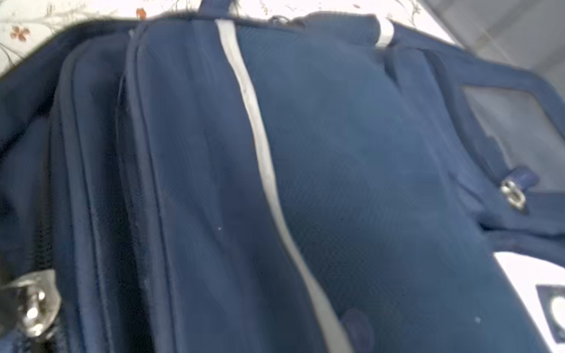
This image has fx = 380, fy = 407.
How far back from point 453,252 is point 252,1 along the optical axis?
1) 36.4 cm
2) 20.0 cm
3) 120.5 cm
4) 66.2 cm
2) 20.0 cm
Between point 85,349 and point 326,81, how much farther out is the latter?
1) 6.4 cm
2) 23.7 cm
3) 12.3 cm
3) 12.3 cm
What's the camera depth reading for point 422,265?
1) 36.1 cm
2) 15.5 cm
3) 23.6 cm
2) 15.5 cm
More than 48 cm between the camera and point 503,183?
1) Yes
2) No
2) No
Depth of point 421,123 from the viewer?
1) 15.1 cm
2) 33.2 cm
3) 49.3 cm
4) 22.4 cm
4) 22.4 cm
